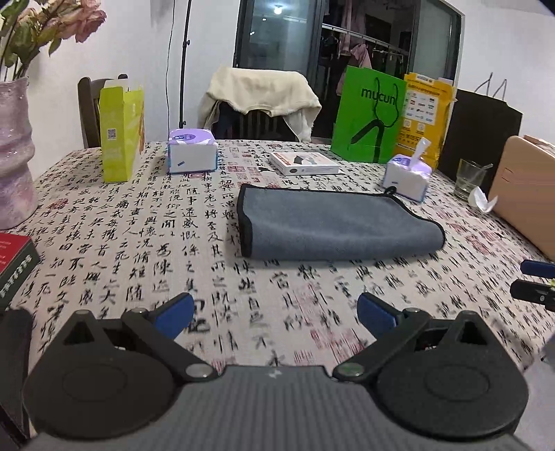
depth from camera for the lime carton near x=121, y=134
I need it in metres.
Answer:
0.378 metres
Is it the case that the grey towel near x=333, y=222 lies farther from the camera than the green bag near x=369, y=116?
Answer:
no
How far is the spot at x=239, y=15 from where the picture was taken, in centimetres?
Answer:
144.2 centimetres
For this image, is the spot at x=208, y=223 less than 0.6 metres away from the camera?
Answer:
yes
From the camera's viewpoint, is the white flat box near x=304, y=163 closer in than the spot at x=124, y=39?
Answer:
yes
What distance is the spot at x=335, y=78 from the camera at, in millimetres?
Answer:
2828 millimetres
